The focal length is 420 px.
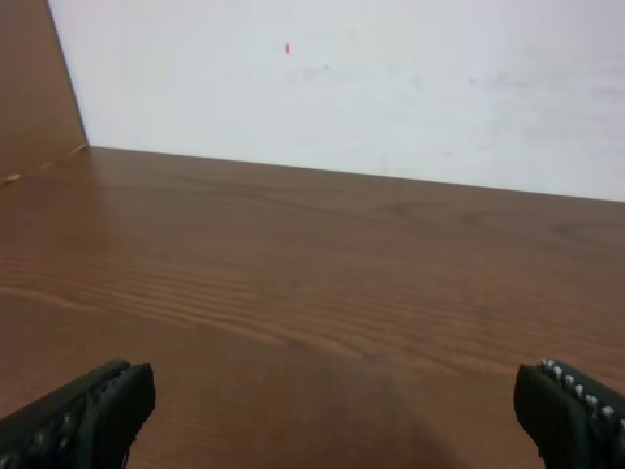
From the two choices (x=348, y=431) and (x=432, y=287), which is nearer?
(x=348, y=431)

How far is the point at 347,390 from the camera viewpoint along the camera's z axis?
0.298 m

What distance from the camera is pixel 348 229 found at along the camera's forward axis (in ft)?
1.597

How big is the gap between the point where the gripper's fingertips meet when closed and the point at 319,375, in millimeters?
224

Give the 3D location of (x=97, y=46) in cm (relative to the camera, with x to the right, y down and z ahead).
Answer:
(-31.4, -27.5, 63.3)

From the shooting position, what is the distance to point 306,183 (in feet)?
1.961

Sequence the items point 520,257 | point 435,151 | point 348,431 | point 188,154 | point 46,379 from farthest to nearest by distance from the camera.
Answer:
point 188,154
point 435,151
point 520,257
point 46,379
point 348,431

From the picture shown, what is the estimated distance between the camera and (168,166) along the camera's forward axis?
0.648m

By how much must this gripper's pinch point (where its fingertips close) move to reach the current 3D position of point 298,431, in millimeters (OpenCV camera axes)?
(-13, 93, 176)

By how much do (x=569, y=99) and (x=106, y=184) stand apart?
0.616m

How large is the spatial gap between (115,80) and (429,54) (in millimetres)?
462

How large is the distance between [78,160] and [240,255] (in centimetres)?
38.6

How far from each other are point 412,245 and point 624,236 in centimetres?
25.7

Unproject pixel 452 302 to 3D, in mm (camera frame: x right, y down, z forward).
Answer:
(127, 62, 376)

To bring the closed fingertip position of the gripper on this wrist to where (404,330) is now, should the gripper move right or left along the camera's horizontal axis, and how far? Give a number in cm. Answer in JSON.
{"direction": "right", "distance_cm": 7.2}

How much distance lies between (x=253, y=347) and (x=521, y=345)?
8.43 inches

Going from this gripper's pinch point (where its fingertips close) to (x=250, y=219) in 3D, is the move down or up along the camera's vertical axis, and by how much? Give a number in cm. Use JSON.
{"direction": "up", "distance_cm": 5.2}

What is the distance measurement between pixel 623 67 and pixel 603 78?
0.022 m

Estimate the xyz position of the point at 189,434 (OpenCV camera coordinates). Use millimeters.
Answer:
(-78, 127, 272)

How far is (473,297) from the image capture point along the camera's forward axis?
0.381 m

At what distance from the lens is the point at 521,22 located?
1.574ft

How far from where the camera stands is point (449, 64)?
521mm

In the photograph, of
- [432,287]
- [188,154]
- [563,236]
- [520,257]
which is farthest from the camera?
[188,154]

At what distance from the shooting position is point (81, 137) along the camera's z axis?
70.7 centimetres

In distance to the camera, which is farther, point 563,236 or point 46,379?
point 563,236

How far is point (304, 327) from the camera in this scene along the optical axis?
0.351 meters

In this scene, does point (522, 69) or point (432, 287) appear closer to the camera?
point (432, 287)
